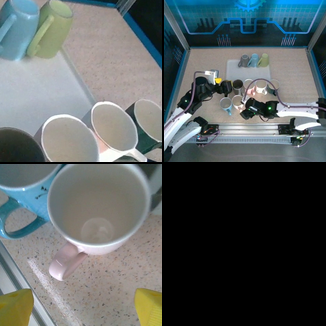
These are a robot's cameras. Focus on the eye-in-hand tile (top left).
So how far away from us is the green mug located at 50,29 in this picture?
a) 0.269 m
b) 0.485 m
b) 0.485 m
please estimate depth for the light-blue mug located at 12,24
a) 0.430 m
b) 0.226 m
a) 0.430 m
